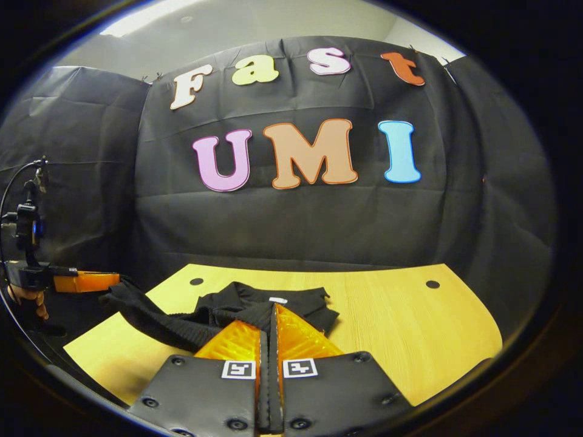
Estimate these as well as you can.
- depth separation the table at (406, 328) to the spot at (403, 170): 13.9 inches.
- depth of the spot at (327, 281): 23.8 inches.
- depth reading for the spot at (247, 363): 2.4 inches.
- nearer of the spot at (221, 147) and the spot at (135, 332): The spot at (135, 332).
- depth reading for the spot at (158, 206): 34.6 inches.
- the spot at (169, 257) camera range: 36.6 inches.
